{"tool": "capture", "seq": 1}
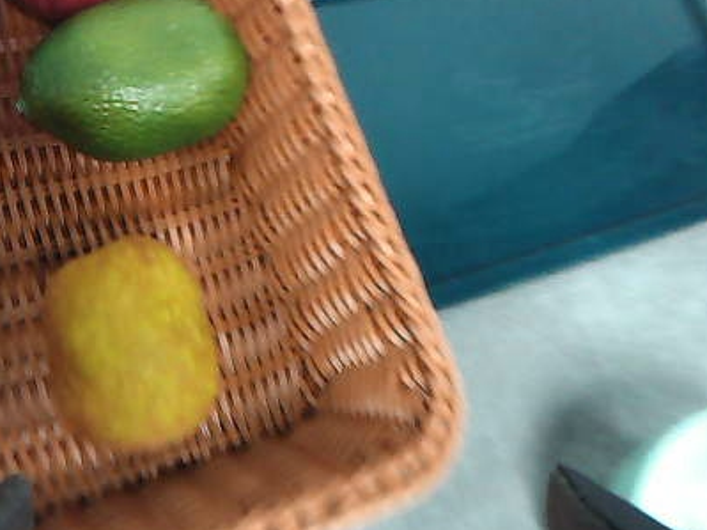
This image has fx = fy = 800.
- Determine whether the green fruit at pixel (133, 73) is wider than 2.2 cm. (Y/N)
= Y.
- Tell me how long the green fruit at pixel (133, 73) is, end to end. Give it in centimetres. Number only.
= 8.3
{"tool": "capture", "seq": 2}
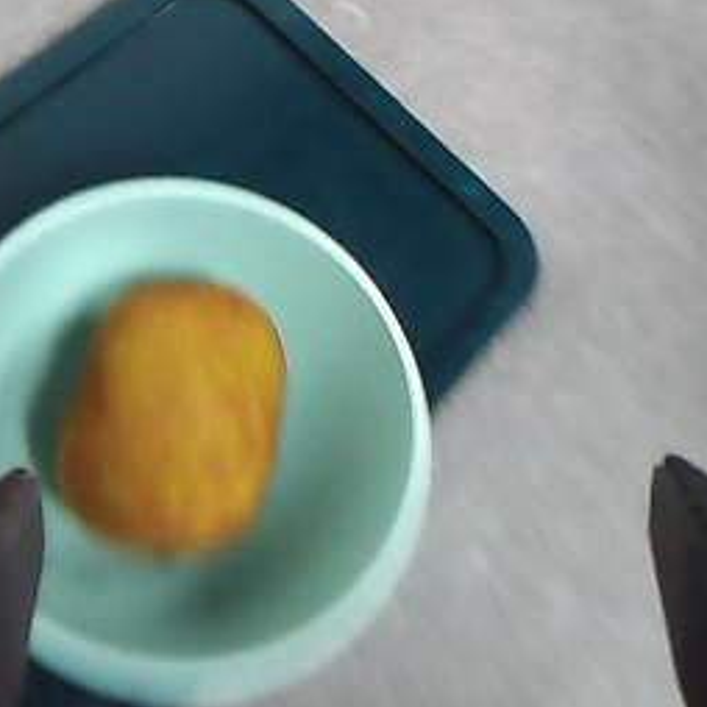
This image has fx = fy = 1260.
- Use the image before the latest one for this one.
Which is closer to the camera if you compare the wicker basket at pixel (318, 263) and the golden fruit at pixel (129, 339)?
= golden fruit
